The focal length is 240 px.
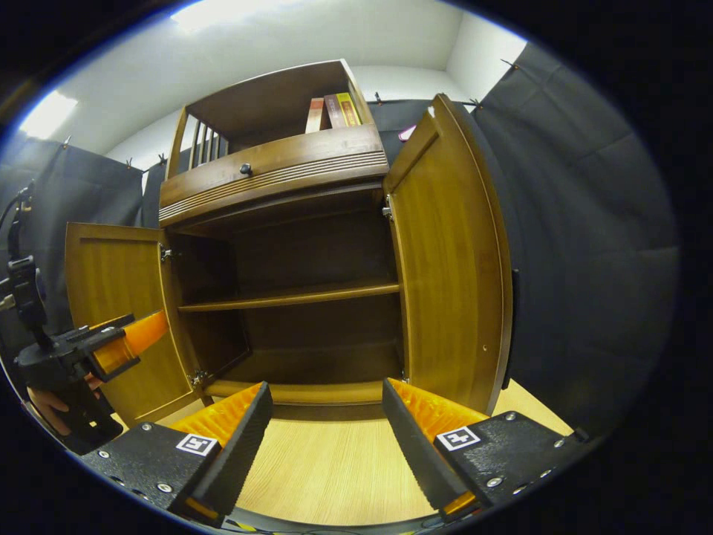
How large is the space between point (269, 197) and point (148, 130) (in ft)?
7.564

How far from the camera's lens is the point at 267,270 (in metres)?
0.905

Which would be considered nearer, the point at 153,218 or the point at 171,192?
the point at 171,192

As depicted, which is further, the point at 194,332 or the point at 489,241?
the point at 194,332

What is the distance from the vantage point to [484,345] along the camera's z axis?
17.9 centimetres

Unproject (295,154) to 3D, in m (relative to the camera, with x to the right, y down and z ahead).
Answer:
(-0.134, -0.304, 0.492)

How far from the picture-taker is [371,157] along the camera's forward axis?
0.482 metres

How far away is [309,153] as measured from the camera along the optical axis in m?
0.491

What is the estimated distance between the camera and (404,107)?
1131 mm

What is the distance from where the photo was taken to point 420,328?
38.7cm

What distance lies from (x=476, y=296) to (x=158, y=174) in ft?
6.633

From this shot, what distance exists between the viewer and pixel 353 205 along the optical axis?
0.677 meters

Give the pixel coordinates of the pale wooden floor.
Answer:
[323,468]

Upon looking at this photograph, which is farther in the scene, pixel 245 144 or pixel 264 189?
pixel 245 144

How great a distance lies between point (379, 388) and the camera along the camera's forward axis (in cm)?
53.5

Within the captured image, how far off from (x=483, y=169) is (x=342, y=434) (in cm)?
64.4

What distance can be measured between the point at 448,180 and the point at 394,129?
3.888 feet

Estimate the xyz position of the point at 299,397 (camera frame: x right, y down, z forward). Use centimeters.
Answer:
(-13.3, 37.9, 51.6)
